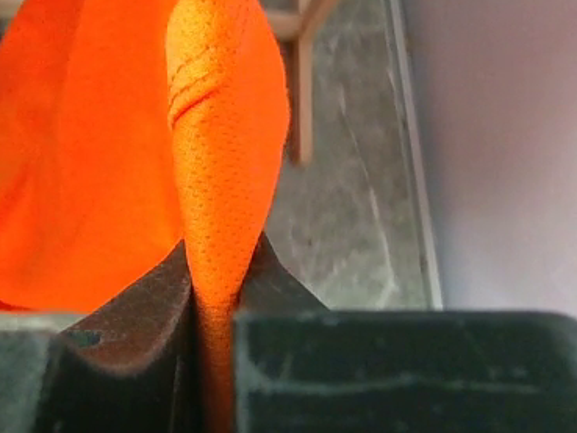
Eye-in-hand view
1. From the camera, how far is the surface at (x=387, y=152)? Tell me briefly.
The surface at (x=387, y=152) sits about 0.628 m away.
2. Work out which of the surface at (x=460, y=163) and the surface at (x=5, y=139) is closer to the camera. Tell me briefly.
The surface at (x=5, y=139), I think.
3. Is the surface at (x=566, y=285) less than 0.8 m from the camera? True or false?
true
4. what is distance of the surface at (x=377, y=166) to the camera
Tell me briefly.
I'd say 0.624 m.
